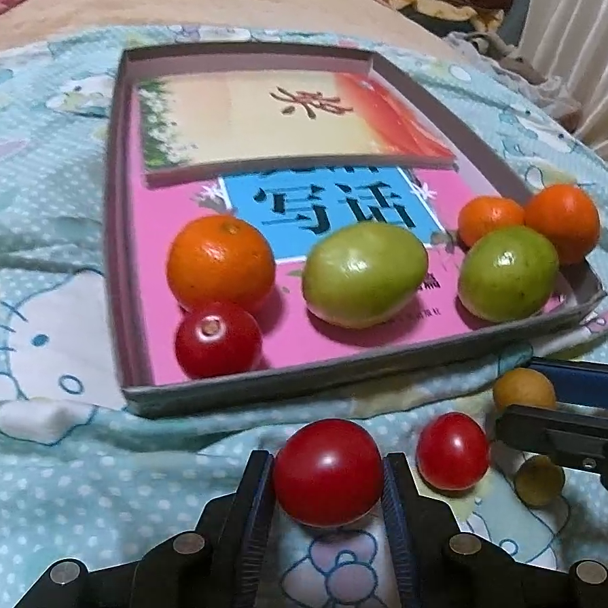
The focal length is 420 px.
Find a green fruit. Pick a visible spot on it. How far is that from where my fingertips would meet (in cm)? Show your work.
Where the fingertips would meet: at (331, 465), depth ~ 13.1 cm
Green fruit: at (361, 272), depth ~ 14.7 cm
Ahead = object depth - fingertip depth = 14.7 - 13.1 = 1.6 cm
Right of the fingertips ~ 1.1 cm
Down from the fingertips ~ -6.4 cm
Distance = sqrt(ahead**2 + right**2 + down**2) = sqrt(1.6**2 + 1.1**2 + (-6.4)**2) = 6.7 cm
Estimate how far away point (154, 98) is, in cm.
22.5
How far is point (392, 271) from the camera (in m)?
0.15
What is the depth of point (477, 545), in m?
0.08
